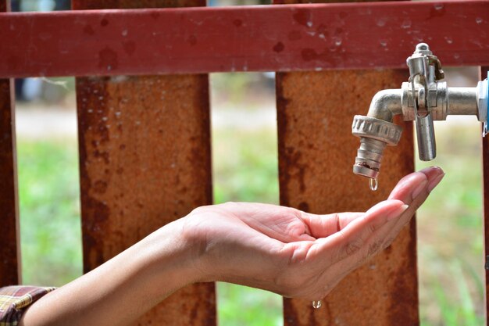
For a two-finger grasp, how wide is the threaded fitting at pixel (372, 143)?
~0.030m
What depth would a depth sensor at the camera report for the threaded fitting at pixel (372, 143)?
~0.675m
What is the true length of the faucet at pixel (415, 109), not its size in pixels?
~0.102m
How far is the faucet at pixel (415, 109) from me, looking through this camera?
~0.669m
